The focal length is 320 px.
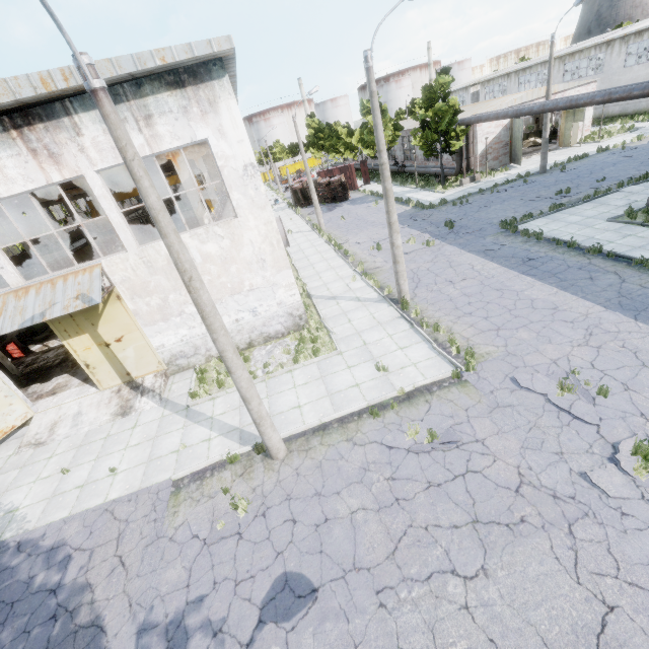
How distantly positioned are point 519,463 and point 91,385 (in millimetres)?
16354

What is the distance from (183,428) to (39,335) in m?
19.4

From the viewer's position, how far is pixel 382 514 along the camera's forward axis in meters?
6.98

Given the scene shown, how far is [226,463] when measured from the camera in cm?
925

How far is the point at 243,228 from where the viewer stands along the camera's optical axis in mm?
12188

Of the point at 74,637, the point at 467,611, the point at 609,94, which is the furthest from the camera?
the point at 609,94

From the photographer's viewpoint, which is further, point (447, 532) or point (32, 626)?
point (32, 626)

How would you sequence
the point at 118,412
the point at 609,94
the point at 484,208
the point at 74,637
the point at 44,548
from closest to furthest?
the point at 74,637 < the point at 44,548 < the point at 118,412 < the point at 609,94 < the point at 484,208

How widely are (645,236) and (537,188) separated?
11480 millimetres

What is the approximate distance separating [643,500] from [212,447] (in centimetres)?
1014

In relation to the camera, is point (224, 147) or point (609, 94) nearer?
point (224, 147)

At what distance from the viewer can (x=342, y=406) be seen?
10.0 m

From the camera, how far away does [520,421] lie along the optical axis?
316 inches

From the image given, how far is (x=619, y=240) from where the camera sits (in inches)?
560

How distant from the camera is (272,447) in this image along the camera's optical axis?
862 cm

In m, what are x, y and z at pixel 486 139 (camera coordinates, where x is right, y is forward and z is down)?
(14.40, 28.89, -16.48)

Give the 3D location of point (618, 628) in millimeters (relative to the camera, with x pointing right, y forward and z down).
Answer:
(4315, 4770, 4464)

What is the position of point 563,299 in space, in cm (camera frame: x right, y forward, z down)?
(862, 1171, -90)

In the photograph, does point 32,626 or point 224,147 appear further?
point 224,147

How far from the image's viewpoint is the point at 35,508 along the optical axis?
966 centimetres

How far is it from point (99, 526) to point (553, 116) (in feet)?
165

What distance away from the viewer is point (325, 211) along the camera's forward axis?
35938 mm

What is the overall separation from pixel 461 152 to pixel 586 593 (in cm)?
3184
